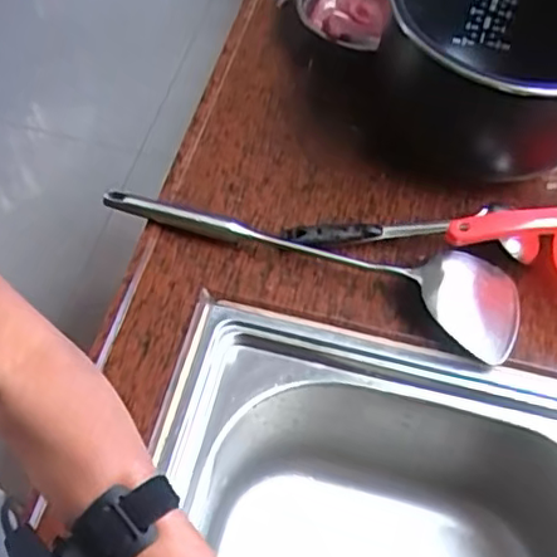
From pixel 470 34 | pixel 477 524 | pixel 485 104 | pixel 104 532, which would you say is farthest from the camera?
pixel 470 34

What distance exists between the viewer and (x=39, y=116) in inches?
88.58

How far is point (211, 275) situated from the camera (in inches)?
25.16

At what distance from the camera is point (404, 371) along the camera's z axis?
24.32 inches

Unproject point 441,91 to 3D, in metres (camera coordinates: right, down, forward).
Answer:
(0.143, -0.164, 0.639)

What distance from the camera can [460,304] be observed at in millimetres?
609

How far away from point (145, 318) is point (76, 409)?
24.4 centimetres

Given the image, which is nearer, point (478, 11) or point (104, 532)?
point (104, 532)

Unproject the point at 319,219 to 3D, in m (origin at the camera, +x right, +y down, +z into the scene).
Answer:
(0.039, -0.056, 0.683)

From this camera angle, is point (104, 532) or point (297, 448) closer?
point (104, 532)

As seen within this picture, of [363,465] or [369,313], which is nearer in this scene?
[369,313]

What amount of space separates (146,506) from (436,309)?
13.19 inches

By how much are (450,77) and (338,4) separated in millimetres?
273

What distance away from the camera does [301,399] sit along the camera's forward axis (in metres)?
0.633

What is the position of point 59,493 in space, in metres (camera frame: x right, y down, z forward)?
(-0.116, 0.114, 0.361)

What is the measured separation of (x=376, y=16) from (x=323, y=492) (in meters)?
0.522

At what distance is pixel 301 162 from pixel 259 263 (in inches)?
5.29

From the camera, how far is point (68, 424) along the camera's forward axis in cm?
35.7

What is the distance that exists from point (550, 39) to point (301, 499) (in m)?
0.548

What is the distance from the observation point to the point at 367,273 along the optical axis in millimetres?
629

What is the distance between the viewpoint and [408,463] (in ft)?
2.357

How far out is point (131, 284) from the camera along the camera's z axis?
61.2 cm

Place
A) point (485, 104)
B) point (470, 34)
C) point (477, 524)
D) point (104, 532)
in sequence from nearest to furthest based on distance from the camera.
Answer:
point (104, 532), point (485, 104), point (477, 524), point (470, 34)
